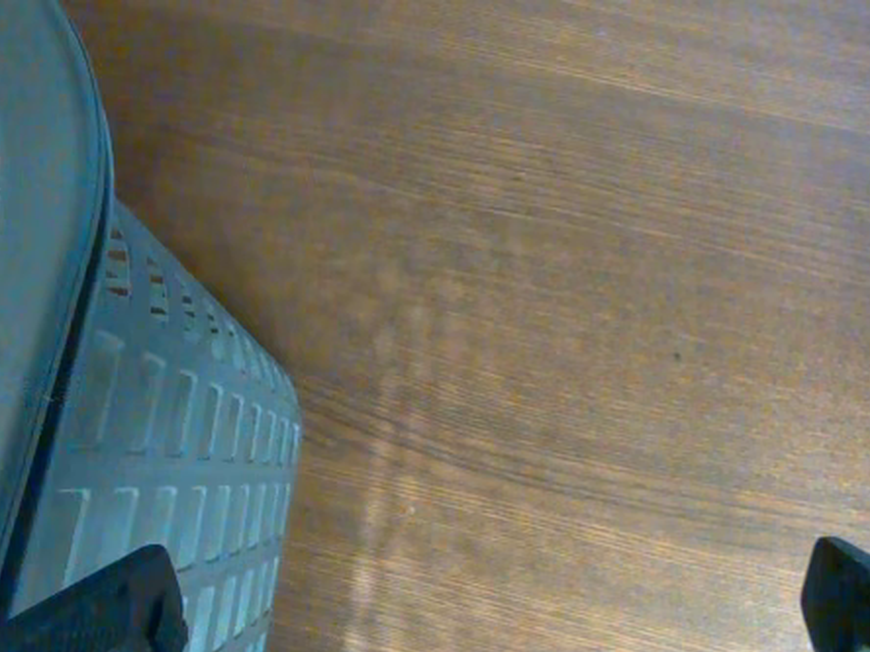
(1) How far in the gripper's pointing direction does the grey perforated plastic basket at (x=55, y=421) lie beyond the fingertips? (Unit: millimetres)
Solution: 33mm in the pointing direction.
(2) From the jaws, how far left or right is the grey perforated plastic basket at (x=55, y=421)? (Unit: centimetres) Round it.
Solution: For the grey perforated plastic basket at (x=55, y=421): 8cm to the left.
